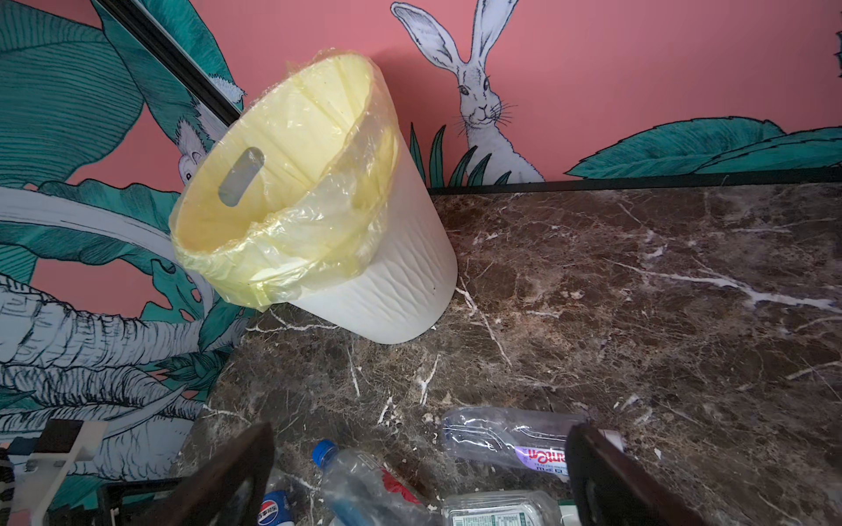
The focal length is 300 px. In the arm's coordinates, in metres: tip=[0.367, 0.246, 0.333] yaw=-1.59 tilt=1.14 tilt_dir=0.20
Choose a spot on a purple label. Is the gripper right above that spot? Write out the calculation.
Purple label: at (539, 459)
Spot straight below the gripper: (535, 479)
Gap right in the image ≈ 0.014 m
Gap up in the image ≈ 0.014 m
Image right, in the arm's axes = (cos(yaw), sin(yaw)) = (cos(-1.59), sin(-1.59)) = (-0.019, -1.000)
Image up, in the arm's axes = (-sin(yaw), cos(yaw)) = (1.000, -0.019)
Move = gap right * image right + gap up * image up = 0.014 * (-0.019, -1.000) + 0.014 * (1.000, -0.019) = (0.014, -0.014) m
New position = tip + move = (0.367, 0.246) + (0.014, -0.014) = (0.381, 0.232) m
Distance to move = sqrt(0.014^2 + (-0.014)^2) = 0.01980 m
Lined up (within 0.02 m)? 0.01980 < 0.02, so yes
